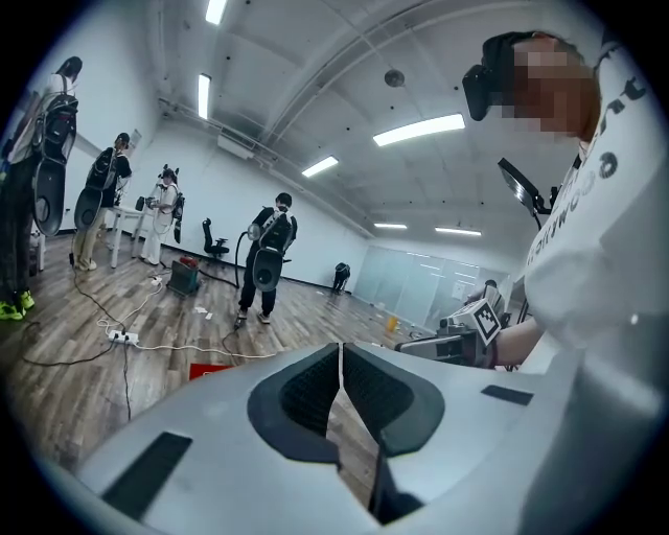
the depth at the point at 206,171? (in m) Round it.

about 2.86 m

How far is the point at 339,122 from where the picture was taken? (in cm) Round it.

about 249 cm

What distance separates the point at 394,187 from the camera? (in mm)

about 4126 mm

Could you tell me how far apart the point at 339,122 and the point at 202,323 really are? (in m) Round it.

about 3.86 m

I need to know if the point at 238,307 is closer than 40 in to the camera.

no

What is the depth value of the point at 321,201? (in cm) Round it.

about 458 cm

